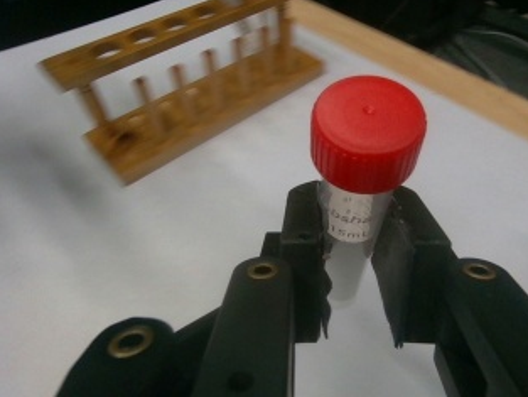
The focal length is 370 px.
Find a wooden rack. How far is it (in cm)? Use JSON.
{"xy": [140, 139], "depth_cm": 31.4}
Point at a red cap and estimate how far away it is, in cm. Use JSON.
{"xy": [366, 114], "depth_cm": 6.7}
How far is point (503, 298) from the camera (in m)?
0.062
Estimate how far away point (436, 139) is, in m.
0.346
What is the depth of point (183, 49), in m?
0.435
